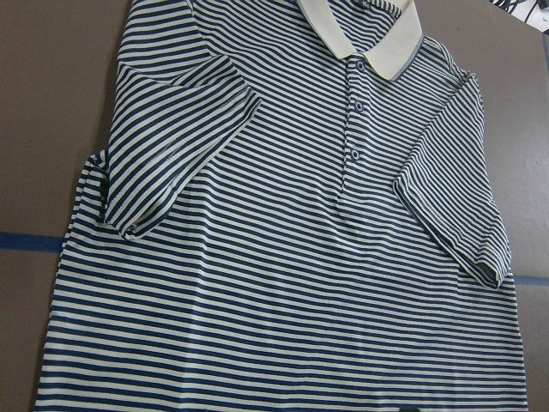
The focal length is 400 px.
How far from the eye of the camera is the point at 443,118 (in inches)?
17.95

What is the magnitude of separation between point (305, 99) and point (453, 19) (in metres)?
0.30

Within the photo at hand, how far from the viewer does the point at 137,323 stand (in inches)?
10.30

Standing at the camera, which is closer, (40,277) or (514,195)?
(40,277)

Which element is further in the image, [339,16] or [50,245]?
[339,16]

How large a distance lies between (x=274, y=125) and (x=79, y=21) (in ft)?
0.55

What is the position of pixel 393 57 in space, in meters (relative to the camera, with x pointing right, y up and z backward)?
(0.128, 0.164, -0.431)

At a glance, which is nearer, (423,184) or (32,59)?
(32,59)

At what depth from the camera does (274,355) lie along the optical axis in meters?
0.30

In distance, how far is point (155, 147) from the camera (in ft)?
0.92

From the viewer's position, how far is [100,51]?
293 mm

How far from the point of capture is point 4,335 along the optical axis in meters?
0.23

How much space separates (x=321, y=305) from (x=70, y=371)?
0.19 metres

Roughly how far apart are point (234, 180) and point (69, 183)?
11.7cm

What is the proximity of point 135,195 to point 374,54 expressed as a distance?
0.967 feet

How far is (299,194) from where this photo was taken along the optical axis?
34.5 cm

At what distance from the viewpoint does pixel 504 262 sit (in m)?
0.42

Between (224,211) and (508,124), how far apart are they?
432mm

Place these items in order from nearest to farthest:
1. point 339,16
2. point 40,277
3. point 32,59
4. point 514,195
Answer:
point 40,277 < point 32,59 < point 339,16 < point 514,195

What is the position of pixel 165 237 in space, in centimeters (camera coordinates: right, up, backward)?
(-7.8, -2.1, -28.3)

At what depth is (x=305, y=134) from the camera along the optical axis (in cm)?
36.2

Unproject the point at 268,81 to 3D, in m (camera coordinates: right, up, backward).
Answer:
(-0.006, 0.113, -0.355)

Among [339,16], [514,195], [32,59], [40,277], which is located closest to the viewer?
[40,277]
